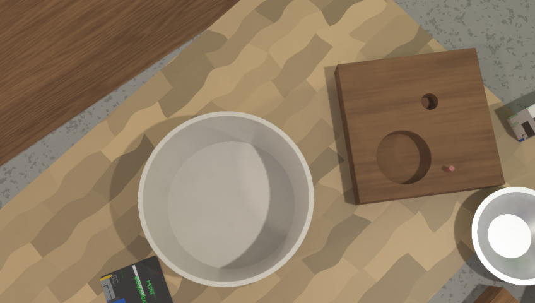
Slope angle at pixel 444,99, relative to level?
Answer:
0 degrees
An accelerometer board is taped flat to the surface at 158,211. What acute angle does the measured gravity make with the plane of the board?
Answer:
9 degrees
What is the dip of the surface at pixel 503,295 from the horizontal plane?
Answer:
0 degrees
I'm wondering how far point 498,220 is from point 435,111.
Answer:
0.115m
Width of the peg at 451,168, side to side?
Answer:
0.005m
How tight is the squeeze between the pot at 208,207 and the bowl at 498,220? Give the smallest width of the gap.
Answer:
0.144m
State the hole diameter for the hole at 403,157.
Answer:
0.049m
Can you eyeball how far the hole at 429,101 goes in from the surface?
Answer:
0.013m
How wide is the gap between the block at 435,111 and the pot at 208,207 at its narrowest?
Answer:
0.046m
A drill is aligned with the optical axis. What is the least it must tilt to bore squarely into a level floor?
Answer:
11 degrees
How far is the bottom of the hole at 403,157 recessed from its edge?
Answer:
0.016m
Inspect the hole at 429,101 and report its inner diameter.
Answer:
0.016m
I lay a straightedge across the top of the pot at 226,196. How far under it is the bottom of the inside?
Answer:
0.062m
